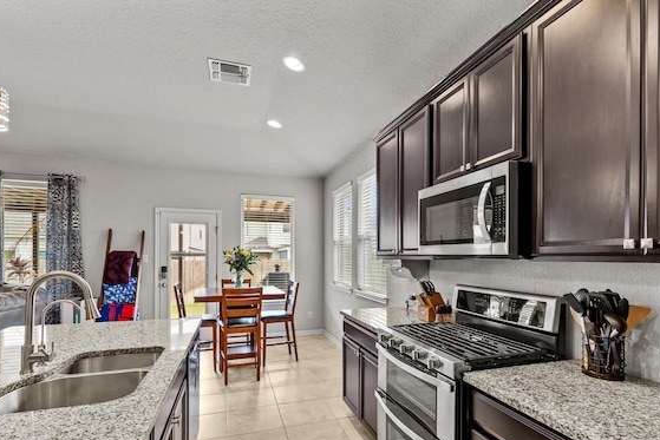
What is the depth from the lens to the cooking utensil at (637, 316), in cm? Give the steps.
Edge pixels: (631, 304), (631, 331)
Real size across the line of sight ≈ 9.7 cm
Size in pixels = 331 − 304 = 27 px
Focal length ≈ 350 px
Distance from the camera = focal length × real size ÷ size in pixels = 350 × 9.7 ÷ 27 = 125.7 cm
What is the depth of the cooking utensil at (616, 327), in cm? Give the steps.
Edge pixels: (614, 313), (614, 337)
Real size across the line of sight ≈ 8.7 cm
Size in pixels = 337 − 313 = 24 px
Distance from the camera = focal length × real size ÷ size in pixels = 350 × 8.7 ÷ 24 = 126.9 cm
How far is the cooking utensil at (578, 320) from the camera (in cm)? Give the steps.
Edge pixels: (569, 307), (584, 331)
Real size across the line of sight ≈ 10.9 cm
Size in pixels = √((584 − 569)² + (331 − 307)²) = 28 px
Distance from the camera = focal length × real size ÷ size in pixels = 350 × 10.9 ÷ 28 = 136.2 cm
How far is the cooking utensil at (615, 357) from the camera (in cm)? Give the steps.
Edge pixels: (614, 336), (614, 379)
Real size across the line of sight ≈ 15.9 cm
Size in pixels = 379 − 336 = 43 px
Distance from the camera = focal length × real size ÷ size in pixels = 350 × 15.9 ÷ 43 = 129.4 cm
